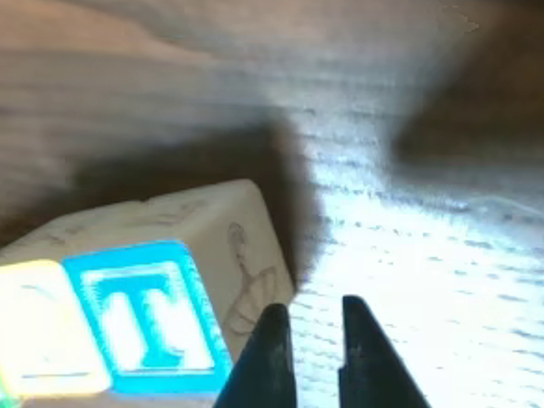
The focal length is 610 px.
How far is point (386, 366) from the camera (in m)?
0.071
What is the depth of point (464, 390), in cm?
12.5
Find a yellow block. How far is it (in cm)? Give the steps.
Location: (19, 300)
Endpoints: (4, 266), (61, 396)
Size in the image = √((61 - 4)² + (396 - 266)²) = 142 px
Physical size ≈ 3.0 cm
Distance = focal length · physical size / size in the image = 610 · 3.0 / 142 = 12.9 cm
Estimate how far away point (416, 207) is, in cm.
11.8
